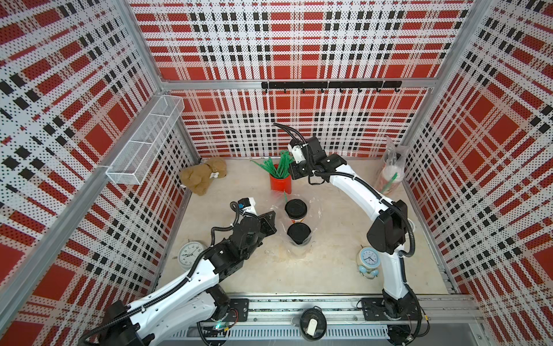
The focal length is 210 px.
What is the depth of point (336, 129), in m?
1.144
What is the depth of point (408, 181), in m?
1.176
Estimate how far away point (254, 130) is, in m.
1.138
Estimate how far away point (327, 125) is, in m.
1.122
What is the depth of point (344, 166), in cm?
62.6
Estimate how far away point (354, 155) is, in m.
1.273
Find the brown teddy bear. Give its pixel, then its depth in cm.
(217, 167), 105.3 cm
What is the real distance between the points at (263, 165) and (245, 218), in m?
0.398
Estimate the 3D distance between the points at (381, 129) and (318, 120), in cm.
34.8
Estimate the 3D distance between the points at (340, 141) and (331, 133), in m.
0.083
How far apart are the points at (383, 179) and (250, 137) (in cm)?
71.8
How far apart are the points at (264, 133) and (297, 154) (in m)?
0.433
